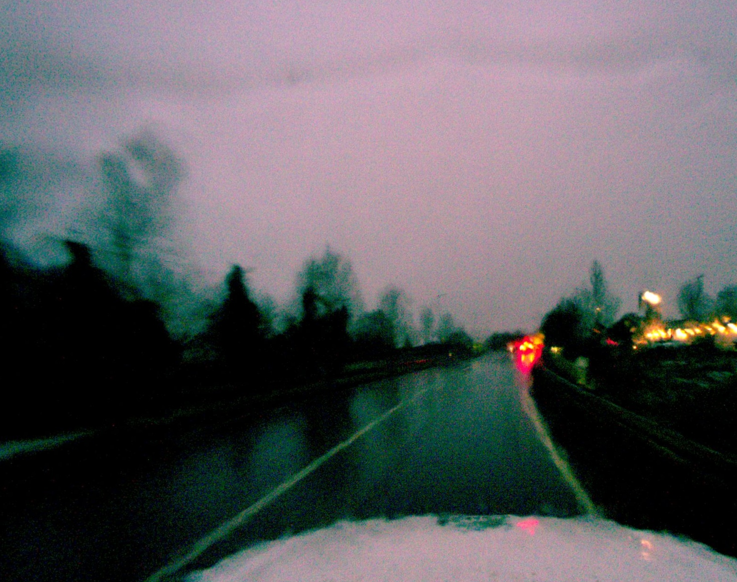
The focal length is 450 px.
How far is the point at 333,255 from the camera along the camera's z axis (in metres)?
28.1

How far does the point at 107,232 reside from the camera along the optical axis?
46.7ft

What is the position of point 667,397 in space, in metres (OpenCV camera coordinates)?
(9.92, 3.43, 13.05)

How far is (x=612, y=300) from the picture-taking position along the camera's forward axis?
22.1 metres

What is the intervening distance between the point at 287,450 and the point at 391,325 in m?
35.2

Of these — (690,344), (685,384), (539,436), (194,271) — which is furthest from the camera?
(690,344)

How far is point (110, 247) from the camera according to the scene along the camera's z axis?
13.9 m

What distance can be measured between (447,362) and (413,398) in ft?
127

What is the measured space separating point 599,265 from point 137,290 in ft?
67.4

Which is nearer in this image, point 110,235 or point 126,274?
point 110,235

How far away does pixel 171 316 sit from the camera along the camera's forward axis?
543 inches

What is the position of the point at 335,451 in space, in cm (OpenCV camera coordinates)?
(-46, 237, 674)

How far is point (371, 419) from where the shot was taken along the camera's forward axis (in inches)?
377

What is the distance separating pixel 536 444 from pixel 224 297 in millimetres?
56934

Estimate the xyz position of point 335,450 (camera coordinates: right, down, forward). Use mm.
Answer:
(-466, 2371, 6812)

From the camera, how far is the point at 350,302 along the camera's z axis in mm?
28703

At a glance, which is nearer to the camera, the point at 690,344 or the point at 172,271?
the point at 172,271

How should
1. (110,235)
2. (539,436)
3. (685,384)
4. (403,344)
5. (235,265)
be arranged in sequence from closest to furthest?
(539,436) < (110,235) < (685,384) < (403,344) < (235,265)

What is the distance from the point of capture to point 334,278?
28.0 meters

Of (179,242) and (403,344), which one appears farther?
(403,344)

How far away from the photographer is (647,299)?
5521cm

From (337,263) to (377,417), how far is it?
60.3ft

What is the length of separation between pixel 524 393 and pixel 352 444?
7.72 meters
